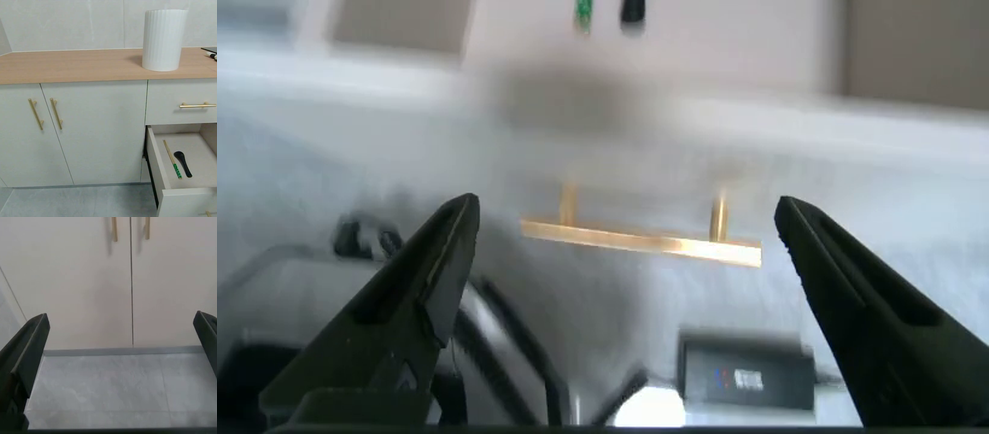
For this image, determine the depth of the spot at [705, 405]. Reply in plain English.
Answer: The camera is 69.1 centimeters from the spot at [705, 405].
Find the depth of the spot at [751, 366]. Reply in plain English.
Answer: I'd estimate 69.2 centimeters.
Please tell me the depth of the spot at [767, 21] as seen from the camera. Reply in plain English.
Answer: It's roughly 34.9 centimeters from the lens.
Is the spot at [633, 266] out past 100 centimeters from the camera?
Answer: no
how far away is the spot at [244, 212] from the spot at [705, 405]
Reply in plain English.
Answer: Around 94.9 centimeters.
